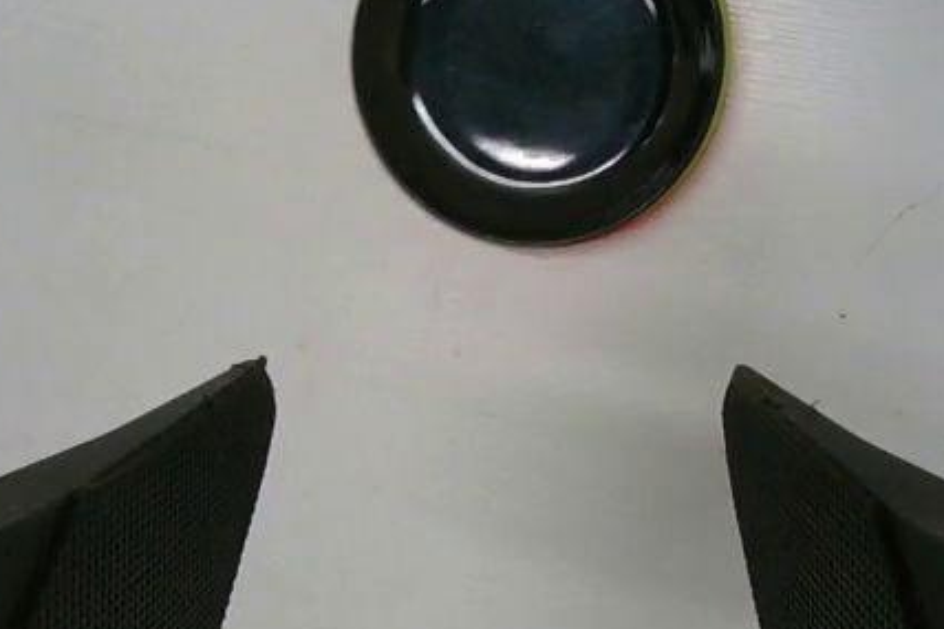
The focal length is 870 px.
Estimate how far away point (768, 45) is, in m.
0.351
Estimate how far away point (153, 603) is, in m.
0.102
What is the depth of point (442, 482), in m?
0.409
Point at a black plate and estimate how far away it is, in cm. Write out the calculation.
Position in the image: (539, 54)
Edges: (354, 52), (724, 52)
Apparent size = 724 - 354 = 370 px
Real size ~ 15.0 cm
Distance = focal length * real size / apparent size = 870 * 15.0 / 370 = 35.3 cm
